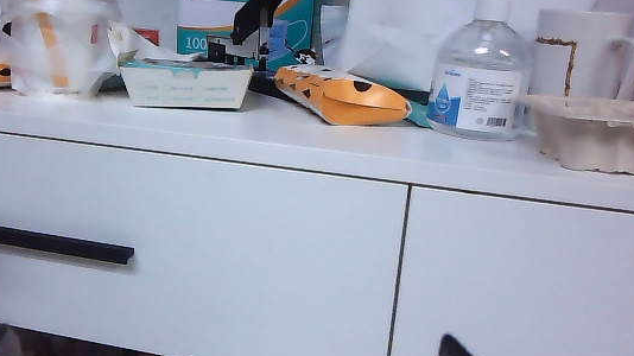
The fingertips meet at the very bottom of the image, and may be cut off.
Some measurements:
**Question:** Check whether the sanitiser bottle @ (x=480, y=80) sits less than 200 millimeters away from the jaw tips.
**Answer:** no

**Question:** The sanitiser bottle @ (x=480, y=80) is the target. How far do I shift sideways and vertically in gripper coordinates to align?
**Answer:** right 181 millimeters and down 127 millimeters

